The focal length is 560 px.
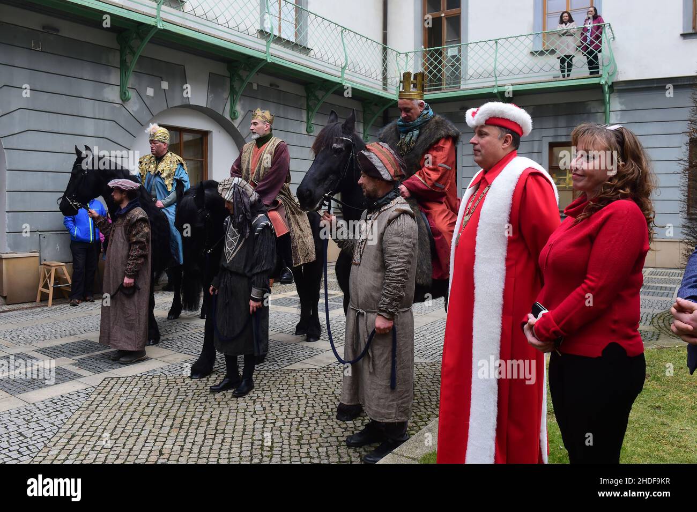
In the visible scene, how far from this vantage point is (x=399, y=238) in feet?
11.2

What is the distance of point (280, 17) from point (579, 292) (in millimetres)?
12127

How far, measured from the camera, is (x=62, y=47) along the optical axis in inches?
361

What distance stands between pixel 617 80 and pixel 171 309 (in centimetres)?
1296

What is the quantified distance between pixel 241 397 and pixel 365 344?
1.64m

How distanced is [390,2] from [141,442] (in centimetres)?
1710

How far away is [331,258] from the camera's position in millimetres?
14922

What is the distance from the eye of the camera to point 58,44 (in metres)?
9.11

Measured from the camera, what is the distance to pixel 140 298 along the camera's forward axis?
18.5 ft

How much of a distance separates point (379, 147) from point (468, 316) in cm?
142

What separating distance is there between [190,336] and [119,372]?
1494mm

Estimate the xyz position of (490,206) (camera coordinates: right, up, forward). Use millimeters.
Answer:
(673, 237, 2643)

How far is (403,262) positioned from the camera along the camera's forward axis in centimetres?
339

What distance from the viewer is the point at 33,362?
5.57 metres

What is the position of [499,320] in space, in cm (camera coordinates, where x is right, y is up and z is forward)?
(71, -30, 259)

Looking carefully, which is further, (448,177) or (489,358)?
(448,177)

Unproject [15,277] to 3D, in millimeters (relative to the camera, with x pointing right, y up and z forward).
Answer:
(-5208, -335, 8703)

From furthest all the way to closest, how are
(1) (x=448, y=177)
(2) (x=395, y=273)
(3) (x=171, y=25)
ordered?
(3) (x=171, y=25), (1) (x=448, y=177), (2) (x=395, y=273)

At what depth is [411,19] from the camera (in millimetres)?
17500

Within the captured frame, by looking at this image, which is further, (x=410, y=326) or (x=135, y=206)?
(x=135, y=206)

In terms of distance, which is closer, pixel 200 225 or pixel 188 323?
pixel 200 225

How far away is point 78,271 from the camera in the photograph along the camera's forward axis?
897cm

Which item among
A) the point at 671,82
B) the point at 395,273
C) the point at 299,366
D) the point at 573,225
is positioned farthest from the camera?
the point at 671,82
